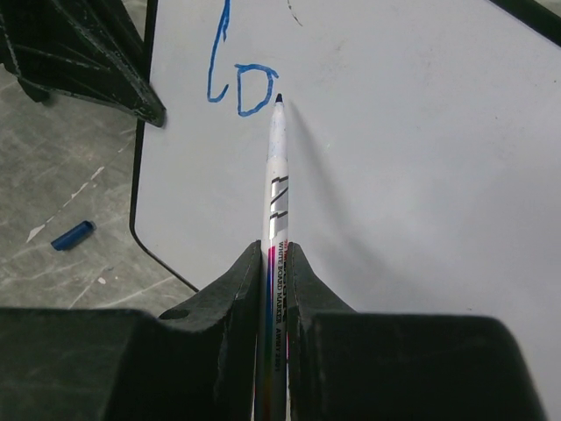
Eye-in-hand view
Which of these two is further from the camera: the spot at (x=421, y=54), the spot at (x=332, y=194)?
the spot at (x=332, y=194)
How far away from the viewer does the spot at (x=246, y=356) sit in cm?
approximately 9.3 cm
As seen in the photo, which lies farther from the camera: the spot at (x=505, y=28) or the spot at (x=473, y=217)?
the spot at (x=473, y=217)
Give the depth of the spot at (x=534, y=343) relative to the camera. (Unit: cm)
approximately 17.9 cm
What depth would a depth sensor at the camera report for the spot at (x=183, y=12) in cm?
approximately 16.8 cm
